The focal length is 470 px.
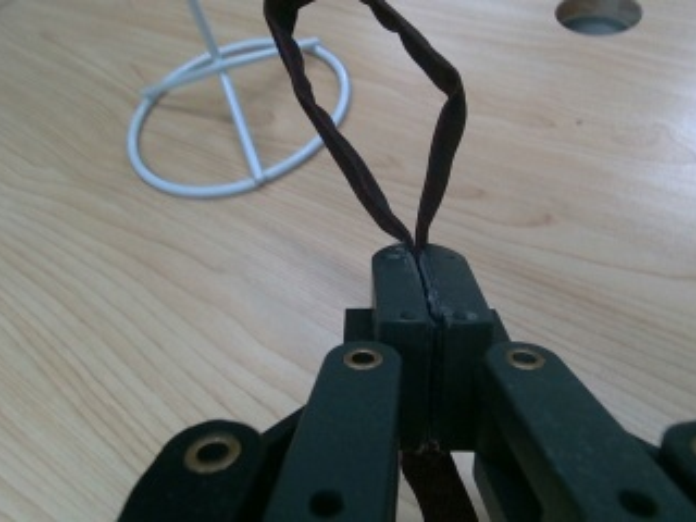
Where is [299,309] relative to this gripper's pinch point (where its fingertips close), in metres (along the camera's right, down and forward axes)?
(-0.036, 0.012, 0.091)

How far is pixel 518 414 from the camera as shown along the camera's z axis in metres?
0.06

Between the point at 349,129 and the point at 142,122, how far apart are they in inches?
5.19

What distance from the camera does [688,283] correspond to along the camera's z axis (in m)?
0.17

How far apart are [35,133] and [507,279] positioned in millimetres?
306

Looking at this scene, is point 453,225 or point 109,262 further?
point 109,262

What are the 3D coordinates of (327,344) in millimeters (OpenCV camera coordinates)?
(-8, 34, 191)

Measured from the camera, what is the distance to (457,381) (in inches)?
3.22

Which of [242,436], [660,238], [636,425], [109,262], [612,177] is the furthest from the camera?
[109,262]

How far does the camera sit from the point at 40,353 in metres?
0.22

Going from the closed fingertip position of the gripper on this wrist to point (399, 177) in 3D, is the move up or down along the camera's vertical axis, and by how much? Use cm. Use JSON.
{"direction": "up", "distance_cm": 5.0}

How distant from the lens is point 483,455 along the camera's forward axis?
0.252 feet

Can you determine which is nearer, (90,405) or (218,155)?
(90,405)

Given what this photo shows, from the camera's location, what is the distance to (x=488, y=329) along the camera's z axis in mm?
81

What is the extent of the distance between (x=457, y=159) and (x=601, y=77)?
0.313 ft

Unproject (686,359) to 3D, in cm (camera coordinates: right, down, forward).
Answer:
(12.0, 3.5, 15.9)

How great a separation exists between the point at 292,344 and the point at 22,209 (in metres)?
0.19

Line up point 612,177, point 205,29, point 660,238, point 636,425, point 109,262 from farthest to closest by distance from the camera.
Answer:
point 205,29 > point 109,262 > point 612,177 > point 660,238 > point 636,425

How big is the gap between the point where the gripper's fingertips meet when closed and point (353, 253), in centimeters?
10.3

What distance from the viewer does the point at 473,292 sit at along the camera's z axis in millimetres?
91

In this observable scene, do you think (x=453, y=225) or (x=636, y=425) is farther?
(x=453, y=225)

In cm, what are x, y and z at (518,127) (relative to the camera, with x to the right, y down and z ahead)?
(8.7, -6.8, 23.5)

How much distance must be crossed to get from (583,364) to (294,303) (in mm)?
117

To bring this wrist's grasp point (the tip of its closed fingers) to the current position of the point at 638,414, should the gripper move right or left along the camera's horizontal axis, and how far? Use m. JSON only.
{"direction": "right", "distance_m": 0.082}

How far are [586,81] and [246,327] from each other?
0.21 meters

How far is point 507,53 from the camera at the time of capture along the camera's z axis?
268 millimetres

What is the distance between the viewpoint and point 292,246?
0.727 ft
